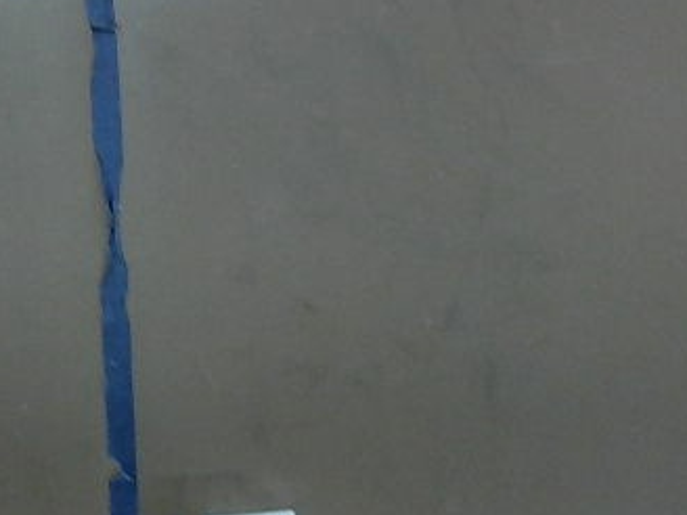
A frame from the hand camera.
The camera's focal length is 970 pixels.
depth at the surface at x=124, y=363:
32.7 cm.
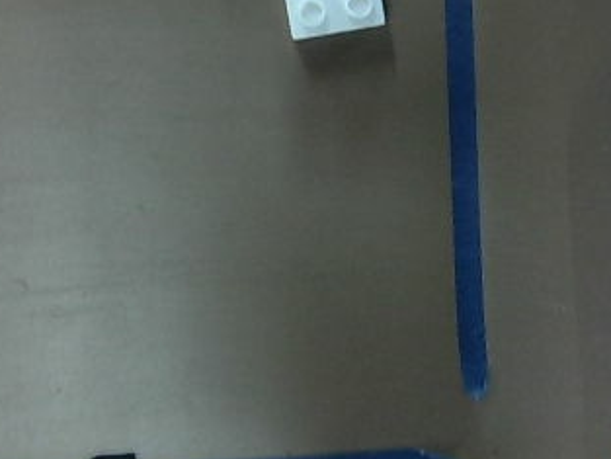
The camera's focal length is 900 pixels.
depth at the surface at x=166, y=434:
34.2 cm.
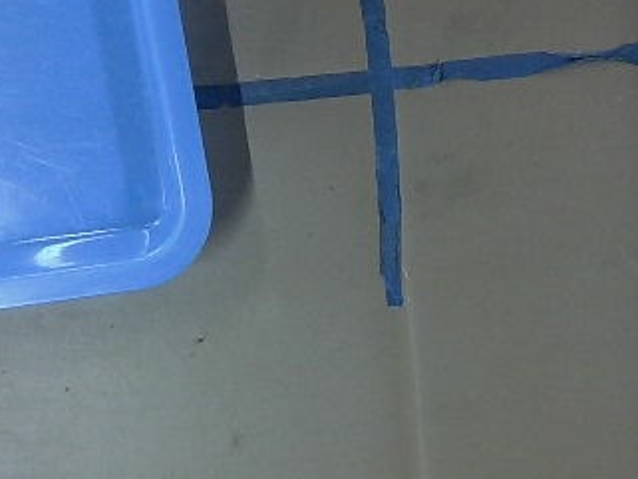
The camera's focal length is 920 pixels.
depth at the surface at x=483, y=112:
40.5 cm.
